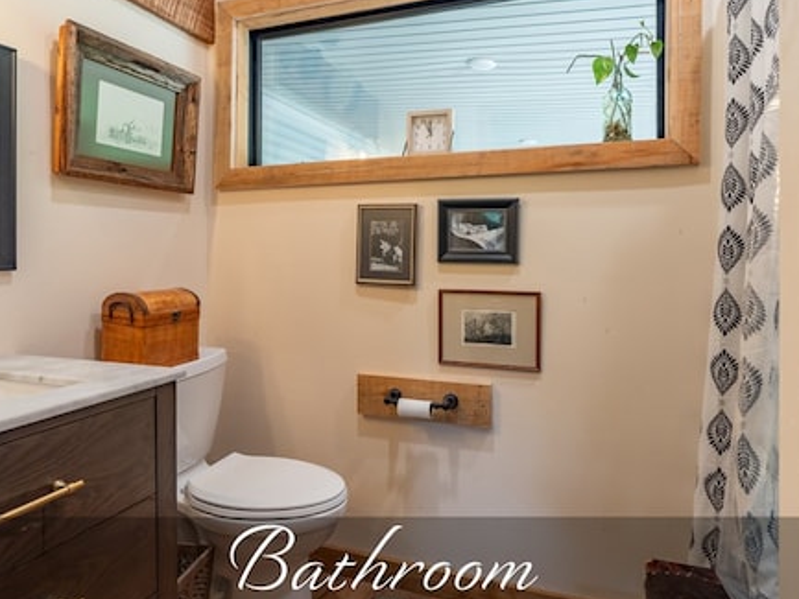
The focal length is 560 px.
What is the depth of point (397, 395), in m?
1.776
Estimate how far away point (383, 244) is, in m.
1.875
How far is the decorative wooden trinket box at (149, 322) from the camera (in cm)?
158.1
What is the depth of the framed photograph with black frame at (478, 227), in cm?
176.9
